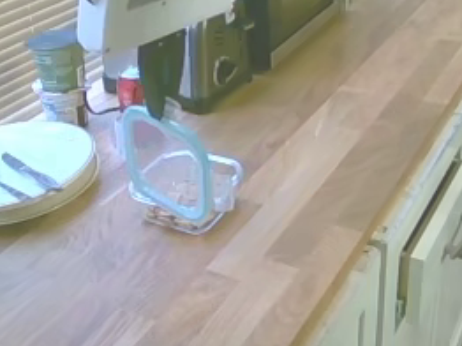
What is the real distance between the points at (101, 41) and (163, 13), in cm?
7.7
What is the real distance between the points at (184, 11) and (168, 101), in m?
0.100
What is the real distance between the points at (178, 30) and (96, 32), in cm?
11.5
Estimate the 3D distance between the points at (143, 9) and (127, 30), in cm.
2.5
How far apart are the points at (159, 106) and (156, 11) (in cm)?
11.4
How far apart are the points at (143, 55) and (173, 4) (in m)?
0.064
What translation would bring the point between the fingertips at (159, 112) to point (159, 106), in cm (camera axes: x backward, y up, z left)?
1.8, 0.5, -0.2
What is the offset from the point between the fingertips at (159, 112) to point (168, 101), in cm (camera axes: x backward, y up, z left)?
1.2, 1.1, -1.0
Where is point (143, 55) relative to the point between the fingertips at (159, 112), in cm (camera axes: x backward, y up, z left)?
4.4, 5.6, 1.2
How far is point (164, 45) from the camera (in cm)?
68.2
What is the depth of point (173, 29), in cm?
67.5
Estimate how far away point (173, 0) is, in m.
0.657
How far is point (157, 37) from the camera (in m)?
0.669
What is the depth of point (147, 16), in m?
0.634
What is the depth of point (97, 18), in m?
0.593
